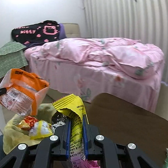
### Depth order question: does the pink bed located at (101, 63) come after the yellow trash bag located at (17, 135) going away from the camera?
yep

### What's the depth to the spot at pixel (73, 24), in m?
2.276m

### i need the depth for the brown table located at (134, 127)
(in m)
0.304m

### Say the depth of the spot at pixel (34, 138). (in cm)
27.3cm

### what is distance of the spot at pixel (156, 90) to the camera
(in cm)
46.1cm

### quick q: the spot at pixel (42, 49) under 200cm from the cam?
yep

